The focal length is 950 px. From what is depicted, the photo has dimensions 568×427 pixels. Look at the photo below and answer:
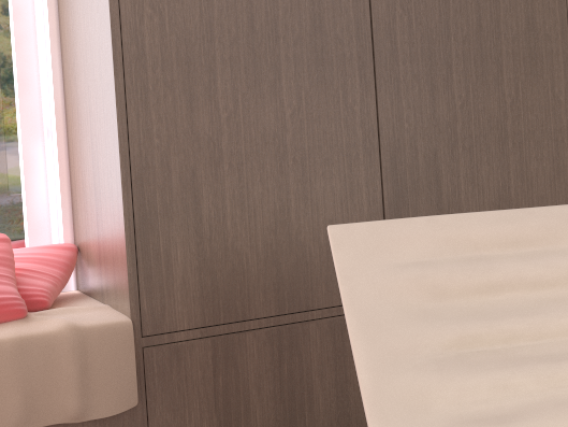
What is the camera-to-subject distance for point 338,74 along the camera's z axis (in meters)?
2.49

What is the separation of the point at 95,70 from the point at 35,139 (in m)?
0.54

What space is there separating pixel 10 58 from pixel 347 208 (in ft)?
3.70

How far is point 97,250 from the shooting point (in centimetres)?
257

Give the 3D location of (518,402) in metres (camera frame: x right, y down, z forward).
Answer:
(0.41, 0.33, 1.66)

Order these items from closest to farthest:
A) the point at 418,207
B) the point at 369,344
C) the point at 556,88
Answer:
1. the point at 369,344
2. the point at 418,207
3. the point at 556,88

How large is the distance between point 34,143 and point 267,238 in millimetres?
873

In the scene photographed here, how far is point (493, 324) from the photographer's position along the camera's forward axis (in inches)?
67.7

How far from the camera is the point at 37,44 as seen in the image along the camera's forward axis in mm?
2865

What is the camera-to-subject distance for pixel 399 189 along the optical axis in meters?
2.58

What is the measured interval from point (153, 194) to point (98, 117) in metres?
0.28

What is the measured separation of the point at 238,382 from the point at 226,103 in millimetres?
692

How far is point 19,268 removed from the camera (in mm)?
2593

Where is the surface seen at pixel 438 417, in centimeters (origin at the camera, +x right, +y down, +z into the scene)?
(26, 34, 161)

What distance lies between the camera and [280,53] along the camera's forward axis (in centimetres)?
242

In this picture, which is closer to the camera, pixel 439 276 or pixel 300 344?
pixel 439 276

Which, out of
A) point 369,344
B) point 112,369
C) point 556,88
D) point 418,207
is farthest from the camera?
point 556,88

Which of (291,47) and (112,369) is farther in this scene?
(291,47)

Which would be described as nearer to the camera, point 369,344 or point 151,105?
point 369,344

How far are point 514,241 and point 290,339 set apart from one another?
83 centimetres

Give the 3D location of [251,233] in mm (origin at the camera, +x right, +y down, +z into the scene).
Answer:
(-80, 50, 2410)

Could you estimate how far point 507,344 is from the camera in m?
1.73

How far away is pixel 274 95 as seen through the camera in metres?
2.42
